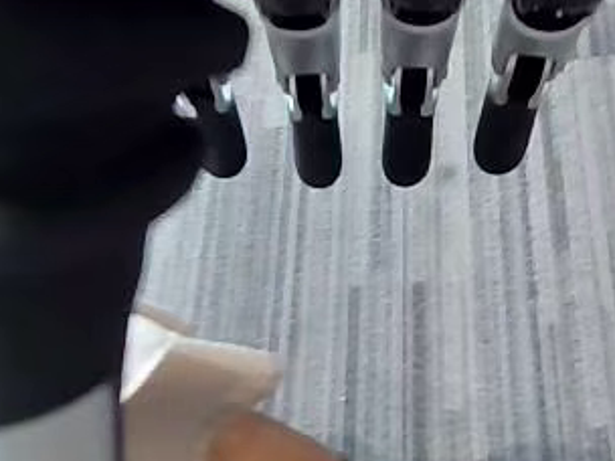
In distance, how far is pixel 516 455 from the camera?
0.506m

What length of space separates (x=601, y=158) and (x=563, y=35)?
0.533 m

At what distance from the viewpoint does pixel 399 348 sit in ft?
1.916

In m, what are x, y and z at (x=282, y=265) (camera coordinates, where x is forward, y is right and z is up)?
(0.662, -0.025, -0.037)

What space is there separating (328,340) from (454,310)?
125 millimetres

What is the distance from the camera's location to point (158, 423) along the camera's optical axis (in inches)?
8.30

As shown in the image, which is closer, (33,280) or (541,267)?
(33,280)

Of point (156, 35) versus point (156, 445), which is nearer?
point (156, 35)

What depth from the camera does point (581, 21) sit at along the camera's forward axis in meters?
0.127

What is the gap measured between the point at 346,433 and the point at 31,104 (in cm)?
54.2

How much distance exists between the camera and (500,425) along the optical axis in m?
0.522

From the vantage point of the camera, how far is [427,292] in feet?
1.973

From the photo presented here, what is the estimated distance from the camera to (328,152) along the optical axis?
19.7 cm

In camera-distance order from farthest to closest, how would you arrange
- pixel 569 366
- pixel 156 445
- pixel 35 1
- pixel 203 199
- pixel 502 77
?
pixel 203 199, pixel 569 366, pixel 156 445, pixel 502 77, pixel 35 1

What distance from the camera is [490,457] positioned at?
0.512 meters

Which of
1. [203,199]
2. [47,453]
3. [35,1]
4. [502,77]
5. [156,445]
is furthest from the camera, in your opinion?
[203,199]

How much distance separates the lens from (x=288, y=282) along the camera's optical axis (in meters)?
0.651

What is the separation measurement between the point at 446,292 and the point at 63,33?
22.21 inches

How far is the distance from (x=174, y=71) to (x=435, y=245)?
571 millimetres

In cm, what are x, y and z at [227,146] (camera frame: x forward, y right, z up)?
(19.2, -2.2, 2.4)

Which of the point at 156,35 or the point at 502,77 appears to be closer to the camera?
the point at 156,35

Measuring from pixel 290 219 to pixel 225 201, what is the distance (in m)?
0.081

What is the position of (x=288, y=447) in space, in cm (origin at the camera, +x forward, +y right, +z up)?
(44.8, -1.4, -15.7)
